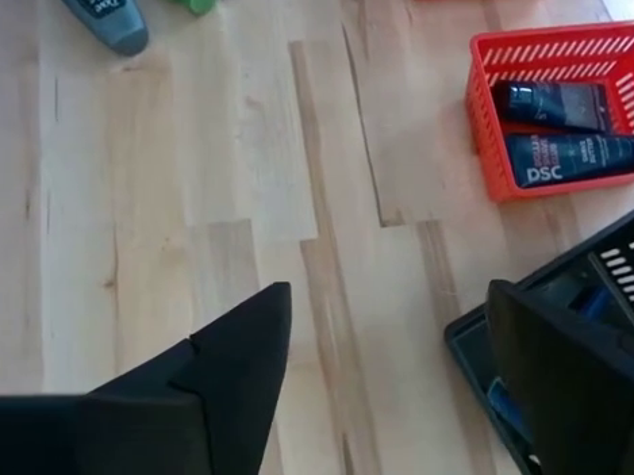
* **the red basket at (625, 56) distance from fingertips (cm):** 32.9
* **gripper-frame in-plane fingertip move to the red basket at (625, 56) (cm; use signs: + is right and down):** 19.1, -6.3
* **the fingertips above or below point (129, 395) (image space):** above
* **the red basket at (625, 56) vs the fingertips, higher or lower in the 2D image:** higher
